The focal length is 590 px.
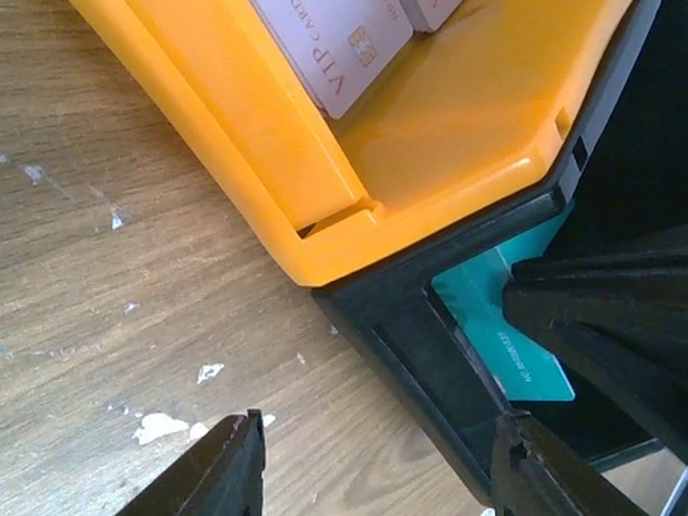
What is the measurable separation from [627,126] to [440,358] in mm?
185

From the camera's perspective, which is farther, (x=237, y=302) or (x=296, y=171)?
(x=237, y=302)

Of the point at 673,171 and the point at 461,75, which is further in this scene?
the point at 673,171

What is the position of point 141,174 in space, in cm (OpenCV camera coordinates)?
(-5.1, -2.1, 15.1)

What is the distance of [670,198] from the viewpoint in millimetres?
266

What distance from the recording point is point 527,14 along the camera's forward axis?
18.7cm

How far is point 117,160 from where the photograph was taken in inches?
5.78

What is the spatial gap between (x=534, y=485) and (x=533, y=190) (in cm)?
7.9

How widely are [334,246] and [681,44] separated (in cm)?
19.0

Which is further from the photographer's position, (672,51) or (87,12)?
(672,51)

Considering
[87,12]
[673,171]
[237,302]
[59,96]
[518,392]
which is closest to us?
[87,12]

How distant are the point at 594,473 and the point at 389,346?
9.7 centimetres

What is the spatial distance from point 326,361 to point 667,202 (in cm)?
18.3

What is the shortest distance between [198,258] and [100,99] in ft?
0.154

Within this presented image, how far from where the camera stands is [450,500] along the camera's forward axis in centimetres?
24.3

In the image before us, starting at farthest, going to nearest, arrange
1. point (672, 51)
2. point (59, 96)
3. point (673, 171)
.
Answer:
1. point (673, 171)
2. point (672, 51)
3. point (59, 96)

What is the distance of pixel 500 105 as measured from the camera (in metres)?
0.152

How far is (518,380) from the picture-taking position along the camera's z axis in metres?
0.198

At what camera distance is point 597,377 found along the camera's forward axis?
160 mm

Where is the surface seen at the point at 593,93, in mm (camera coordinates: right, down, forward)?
(67, -44, 153)

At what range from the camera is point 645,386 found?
0.506 feet

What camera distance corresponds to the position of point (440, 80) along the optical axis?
183 mm

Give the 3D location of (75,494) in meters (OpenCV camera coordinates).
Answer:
(-0.063, 0.056, 0.143)
